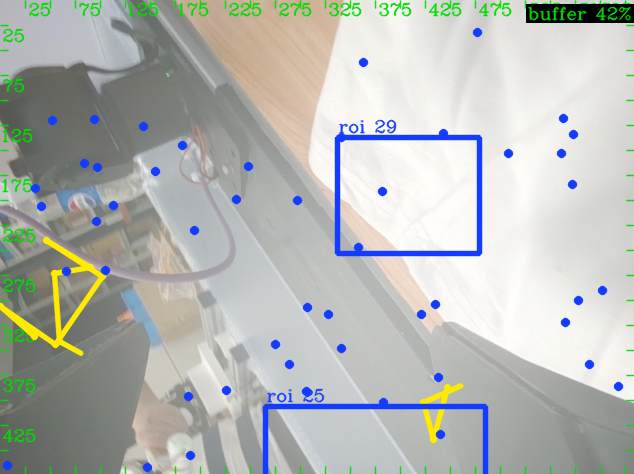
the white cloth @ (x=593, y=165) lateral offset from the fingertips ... right 0.086 m
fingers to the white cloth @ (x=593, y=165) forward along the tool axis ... 0.030 m
